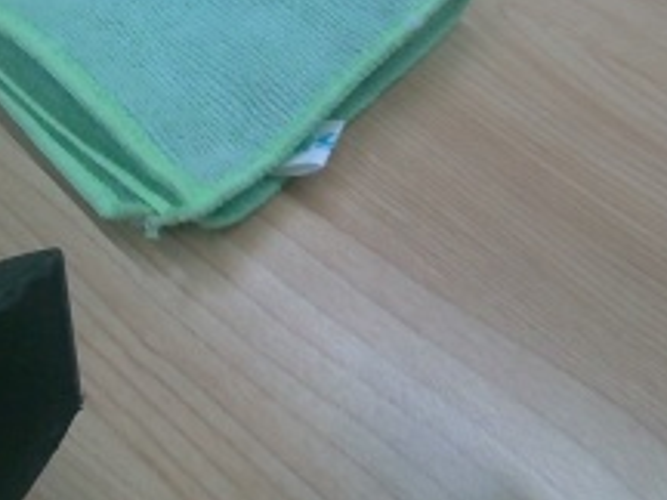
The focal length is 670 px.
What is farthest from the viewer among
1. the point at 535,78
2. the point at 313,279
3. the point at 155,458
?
the point at 535,78

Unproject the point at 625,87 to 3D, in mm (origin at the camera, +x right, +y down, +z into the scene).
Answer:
(91, -50, 205)

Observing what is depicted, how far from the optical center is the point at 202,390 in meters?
0.164

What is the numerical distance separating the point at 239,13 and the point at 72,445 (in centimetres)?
12.7

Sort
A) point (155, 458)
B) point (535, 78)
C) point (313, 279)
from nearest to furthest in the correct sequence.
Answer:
point (155, 458), point (313, 279), point (535, 78)

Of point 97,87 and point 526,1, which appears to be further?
point 526,1

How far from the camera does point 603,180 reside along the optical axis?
0.621 ft

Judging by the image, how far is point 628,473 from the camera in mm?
151

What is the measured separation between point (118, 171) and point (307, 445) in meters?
0.087

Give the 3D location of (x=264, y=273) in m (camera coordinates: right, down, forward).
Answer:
(-0.018, 0.006, 0.178)

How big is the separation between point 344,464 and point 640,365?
2.99 inches

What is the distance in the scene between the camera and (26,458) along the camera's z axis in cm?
7.3

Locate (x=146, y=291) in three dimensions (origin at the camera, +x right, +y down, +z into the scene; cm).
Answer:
(-4.9, 1.1, 17.7)

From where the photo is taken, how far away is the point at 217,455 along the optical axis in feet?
0.512

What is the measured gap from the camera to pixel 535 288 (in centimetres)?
17.4

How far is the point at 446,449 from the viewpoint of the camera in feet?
0.509

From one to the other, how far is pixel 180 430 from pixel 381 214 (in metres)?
0.077

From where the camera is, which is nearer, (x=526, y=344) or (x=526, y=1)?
(x=526, y=344)

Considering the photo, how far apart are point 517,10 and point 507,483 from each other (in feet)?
0.501

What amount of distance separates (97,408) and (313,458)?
0.175ft

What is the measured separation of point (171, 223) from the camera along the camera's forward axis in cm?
17.1

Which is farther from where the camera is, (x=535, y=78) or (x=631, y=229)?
(x=535, y=78)

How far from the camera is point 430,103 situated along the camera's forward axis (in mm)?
205
